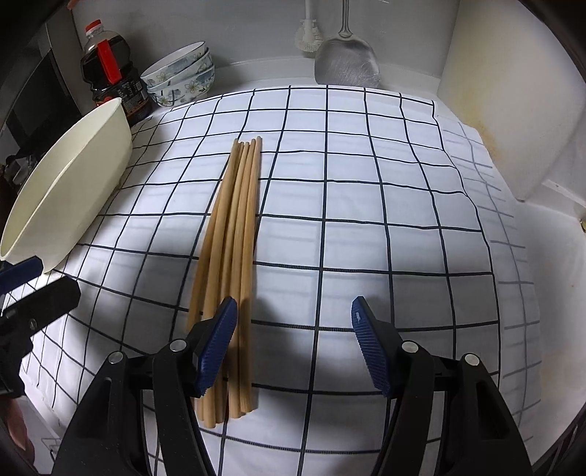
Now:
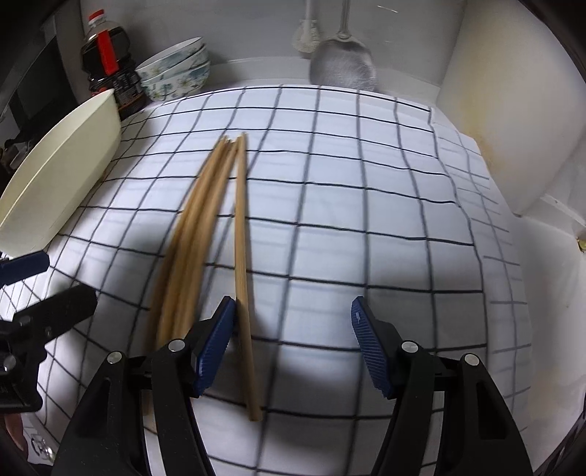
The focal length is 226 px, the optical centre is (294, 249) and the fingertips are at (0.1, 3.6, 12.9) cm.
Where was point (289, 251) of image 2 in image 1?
[317, 244]
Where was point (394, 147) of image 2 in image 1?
[403, 142]
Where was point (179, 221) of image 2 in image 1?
[209, 223]
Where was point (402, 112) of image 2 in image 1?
[408, 108]
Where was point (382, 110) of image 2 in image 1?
[388, 107]
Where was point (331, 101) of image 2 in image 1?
[340, 100]
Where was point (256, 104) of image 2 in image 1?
[268, 105]
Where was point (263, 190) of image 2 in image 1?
[286, 189]
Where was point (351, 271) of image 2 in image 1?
[375, 260]
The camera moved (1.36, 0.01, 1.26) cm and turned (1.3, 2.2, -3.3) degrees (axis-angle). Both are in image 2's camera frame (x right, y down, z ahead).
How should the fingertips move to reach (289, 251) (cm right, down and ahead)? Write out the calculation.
In image 1: (317, 244)
Lens distortion: small
Corrected for the turn = (317, 244) rotated by (-1.3, -2.2, 3.3) degrees = (308, 250)
Shift in x = 308 - 289 = 19 px
Pixels from centre = 308 - 294 = 14 px
Depth = (focal length * move right - pixels from centre * move ahead) / shift = (226 * 1.36 - 14 * 1.26) / 19 = (307.36 - 17.64) / 19 = 289.72 / 19 = 15.2 cm
Right of the camera = (x - centre x) * depth / focal length = (289 - 294) * 15.2 / 226 = -0.3 cm
Down from the camera = (y - centre y) * depth / focal length = (251 - 249) * 15.2 / 226 = 0.1 cm
From the fingertips = (right, down, depth) - fingertips = (-0.3, 0.1, 15.2) - (0.1, 3.6, 12.9) = (-0.4, -3.5, 2.3) cm
Would the fingertips close on that exact spot? no
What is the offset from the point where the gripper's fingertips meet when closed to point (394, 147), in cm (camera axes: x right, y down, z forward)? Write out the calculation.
In image 1: (403, 142)
Lens distortion: too large to triangulate
Depth by eye ~ 20.2 cm
Right of the camera ~ 10.5 cm
Down from the camera ~ -10.7 cm
From the fingertips = (right, down, depth) - fingertips = (10.5, -10.7, 20.2) - (0.1, 3.6, 12.9) = (10.4, -14.3, 7.3) cm
Would the fingertips close on that exact spot? no
